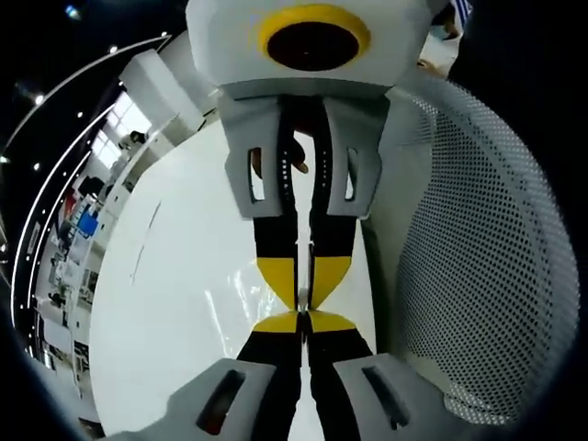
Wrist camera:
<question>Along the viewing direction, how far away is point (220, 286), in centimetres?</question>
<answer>I'd estimate 26.3cm.</answer>
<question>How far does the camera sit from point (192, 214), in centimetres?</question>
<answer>Roughly 39.2cm from the viewpoint.</answer>
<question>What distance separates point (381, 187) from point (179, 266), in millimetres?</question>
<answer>Looks like 379mm.</answer>
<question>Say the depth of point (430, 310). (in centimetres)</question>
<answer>Roughly 14.5cm.</answer>
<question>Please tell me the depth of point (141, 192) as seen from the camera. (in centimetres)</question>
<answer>It's about 72.5cm away.</answer>
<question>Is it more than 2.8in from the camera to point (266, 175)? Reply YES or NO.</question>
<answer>YES</answer>
